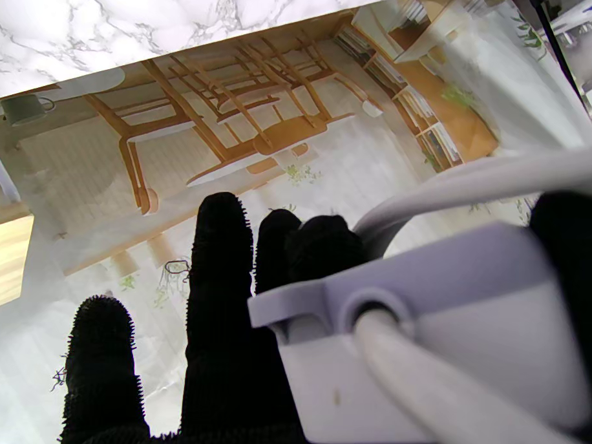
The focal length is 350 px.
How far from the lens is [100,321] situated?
0.414ft

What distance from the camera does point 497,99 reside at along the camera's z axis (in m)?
1.042

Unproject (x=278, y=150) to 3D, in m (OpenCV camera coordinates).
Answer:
(-0.034, -0.145, 0.718)

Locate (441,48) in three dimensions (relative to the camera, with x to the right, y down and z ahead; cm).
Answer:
(45.0, -53.7, 108.9)

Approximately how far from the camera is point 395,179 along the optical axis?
0.785 meters

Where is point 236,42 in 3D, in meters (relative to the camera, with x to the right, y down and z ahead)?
(-0.142, -0.429, 0.853)

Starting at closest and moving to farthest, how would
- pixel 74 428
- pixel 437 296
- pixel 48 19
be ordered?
1. pixel 437 296
2. pixel 74 428
3. pixel 48 19

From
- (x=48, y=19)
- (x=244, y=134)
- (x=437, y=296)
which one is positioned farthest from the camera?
(x=244, y=134)

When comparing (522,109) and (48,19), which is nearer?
(48,19)

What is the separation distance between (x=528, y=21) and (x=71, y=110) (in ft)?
4.250

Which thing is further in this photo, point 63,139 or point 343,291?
point 63,139

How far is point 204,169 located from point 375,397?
2.075ft

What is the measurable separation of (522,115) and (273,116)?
0.781 m

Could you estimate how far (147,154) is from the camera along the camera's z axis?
24.95 inches

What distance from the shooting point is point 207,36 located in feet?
1.410

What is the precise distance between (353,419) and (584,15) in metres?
2.887

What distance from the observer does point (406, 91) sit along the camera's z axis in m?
0.915

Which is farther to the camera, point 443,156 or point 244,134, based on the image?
point 443,156

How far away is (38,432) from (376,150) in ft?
2.494

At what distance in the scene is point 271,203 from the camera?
0.665 m

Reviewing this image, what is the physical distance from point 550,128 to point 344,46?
66.9cm

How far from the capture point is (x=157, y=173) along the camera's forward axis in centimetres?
62.4

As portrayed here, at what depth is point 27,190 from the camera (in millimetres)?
554
